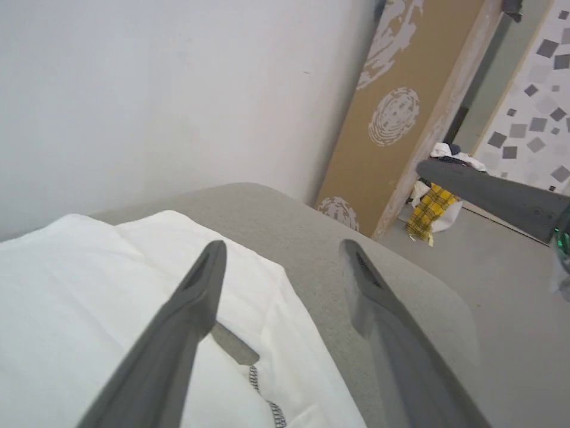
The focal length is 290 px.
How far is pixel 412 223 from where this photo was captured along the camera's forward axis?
53.90 inches

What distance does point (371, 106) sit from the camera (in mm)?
879

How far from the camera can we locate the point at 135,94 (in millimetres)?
474

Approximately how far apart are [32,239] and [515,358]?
1200 millimetres

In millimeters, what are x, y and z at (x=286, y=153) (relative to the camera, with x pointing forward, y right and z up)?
(905, 3, 186)

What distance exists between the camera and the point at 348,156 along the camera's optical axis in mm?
981

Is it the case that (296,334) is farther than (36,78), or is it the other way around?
(36,78)

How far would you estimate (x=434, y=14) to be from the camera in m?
0.694

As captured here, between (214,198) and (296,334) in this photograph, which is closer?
(296,334)

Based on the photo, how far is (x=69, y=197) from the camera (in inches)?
18.58

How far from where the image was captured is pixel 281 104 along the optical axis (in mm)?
772

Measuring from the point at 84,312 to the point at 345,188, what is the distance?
2.911 ft

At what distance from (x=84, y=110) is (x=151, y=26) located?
0.165m

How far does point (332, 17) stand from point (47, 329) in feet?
2.865

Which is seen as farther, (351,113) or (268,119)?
(351,113)

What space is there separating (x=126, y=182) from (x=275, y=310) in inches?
16.00

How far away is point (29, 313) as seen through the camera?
0.239 meters

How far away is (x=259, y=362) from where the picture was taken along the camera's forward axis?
24.7 cm

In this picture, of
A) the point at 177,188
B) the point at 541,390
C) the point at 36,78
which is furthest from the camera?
the point at 541,390

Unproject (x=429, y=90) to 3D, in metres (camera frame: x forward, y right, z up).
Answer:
(0.765, 0.390, 0.333)

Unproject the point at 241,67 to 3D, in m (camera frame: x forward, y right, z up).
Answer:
(0.612, -0.092, 0.310)

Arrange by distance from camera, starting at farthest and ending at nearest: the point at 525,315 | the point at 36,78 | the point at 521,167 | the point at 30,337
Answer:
the point at 521,167
the point at 525,315
the point at 36,78
the point at 30,337

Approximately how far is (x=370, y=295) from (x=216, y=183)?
680 mm
